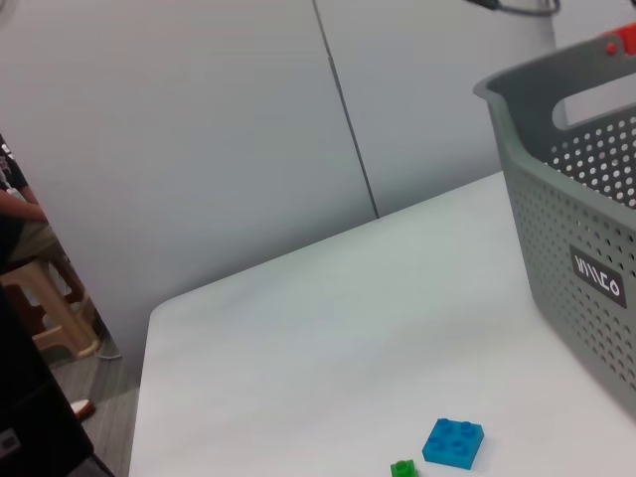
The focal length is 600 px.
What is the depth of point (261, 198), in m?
0.783
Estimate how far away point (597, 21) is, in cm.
69.3
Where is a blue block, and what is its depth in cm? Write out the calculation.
Pixel: (453, 442)
Opposite edges: (429, 438), (478, 447)
Size in the image = sqrt((478 - 429)^2 + (447 - 438)^2) = 50 px
Real size: about 3.3 cm
Depth = focal length * real size / size in the image = 600 * 3.3 / 50 = 39.6 cm
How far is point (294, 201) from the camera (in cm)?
79.8
